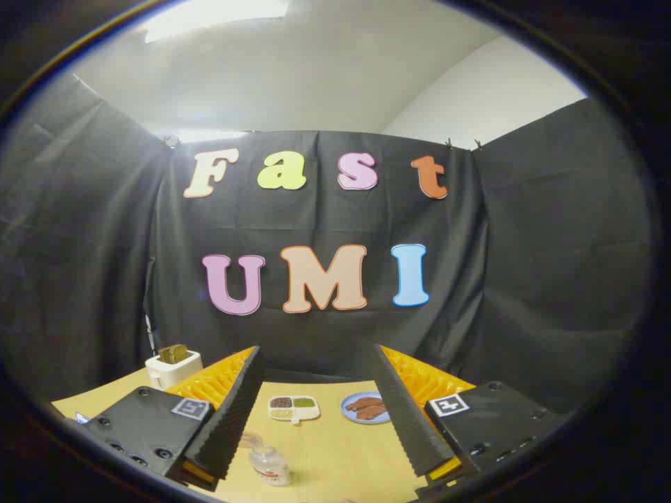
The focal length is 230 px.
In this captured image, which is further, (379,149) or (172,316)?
(379,149)

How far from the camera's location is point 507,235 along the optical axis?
2.701ft

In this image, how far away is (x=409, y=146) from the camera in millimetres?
1107

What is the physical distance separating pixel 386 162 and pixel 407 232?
0.434 m

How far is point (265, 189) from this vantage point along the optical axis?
101.3 cm

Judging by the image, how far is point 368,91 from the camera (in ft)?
4.234

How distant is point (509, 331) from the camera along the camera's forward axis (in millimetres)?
695

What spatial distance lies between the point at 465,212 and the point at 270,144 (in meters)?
1.074

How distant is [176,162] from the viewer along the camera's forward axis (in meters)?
1.055

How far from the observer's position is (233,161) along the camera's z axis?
1.055 m

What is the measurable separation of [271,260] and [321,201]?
1.207ft

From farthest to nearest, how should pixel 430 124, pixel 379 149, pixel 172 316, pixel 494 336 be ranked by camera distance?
pixel 430 124 > pixel 379 149 > pixel 172 316 > pixel 494 336

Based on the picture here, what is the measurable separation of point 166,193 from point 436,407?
144.4 cm

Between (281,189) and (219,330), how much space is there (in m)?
0.796

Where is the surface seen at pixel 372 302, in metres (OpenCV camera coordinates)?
(0.152, 0.237, 0.912)

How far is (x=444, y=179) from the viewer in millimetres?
1048

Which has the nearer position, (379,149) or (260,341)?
(260,341)

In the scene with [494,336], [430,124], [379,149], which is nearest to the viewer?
[494,336]

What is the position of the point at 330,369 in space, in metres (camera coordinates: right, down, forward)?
(-0.016, 0.575, 0.853)

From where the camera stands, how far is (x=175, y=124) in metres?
1.063

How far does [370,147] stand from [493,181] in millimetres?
680

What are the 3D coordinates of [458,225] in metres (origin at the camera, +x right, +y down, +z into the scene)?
(0.579, -0.145, 0.962)
